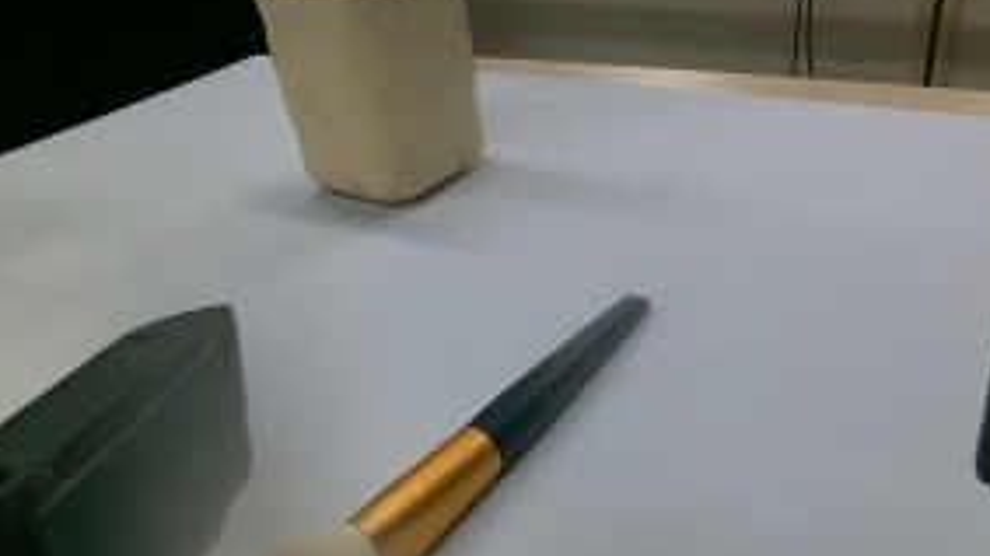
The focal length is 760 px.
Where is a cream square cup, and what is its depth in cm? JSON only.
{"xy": [372, 78], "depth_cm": 35.1}
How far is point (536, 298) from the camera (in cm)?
30.4
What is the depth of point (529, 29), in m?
1.717
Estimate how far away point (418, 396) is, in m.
0.260
